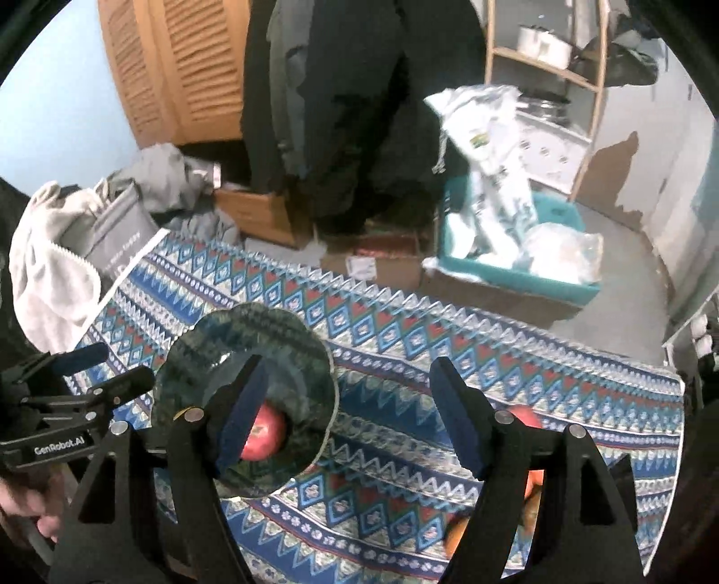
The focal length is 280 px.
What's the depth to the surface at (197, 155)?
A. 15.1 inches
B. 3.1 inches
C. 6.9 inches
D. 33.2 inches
D
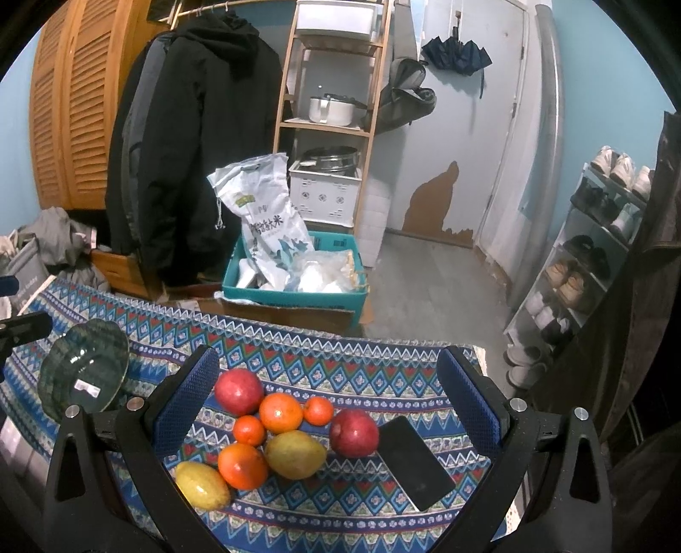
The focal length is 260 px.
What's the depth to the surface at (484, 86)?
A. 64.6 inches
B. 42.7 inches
B
